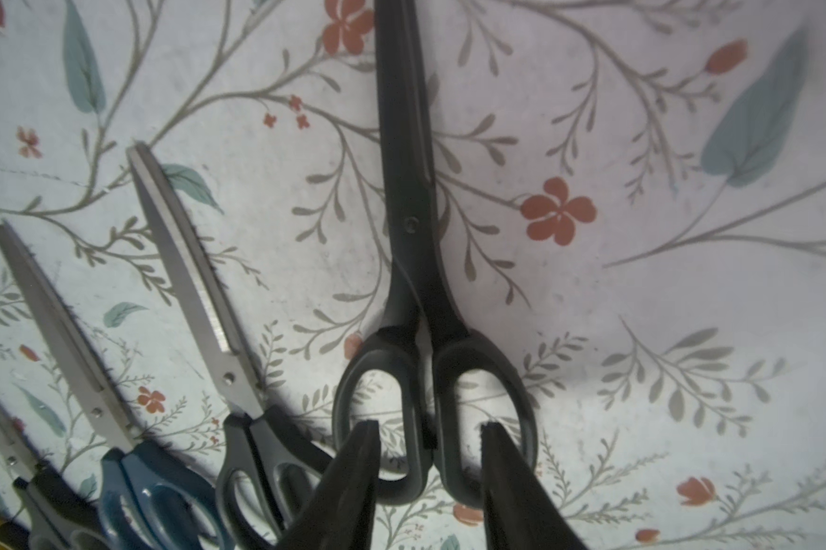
In this image, the scissors near [146, 480] sit on the gripper's left.
Viewed through the wrist-mounted camera, the scissors near [146, 480] are displaced vertically from the gripper's boresight by 0.06 meters down.
In the pointing direction, the distance still to close between the jaws and the scissors near [146, 480] is 0.02 meters.
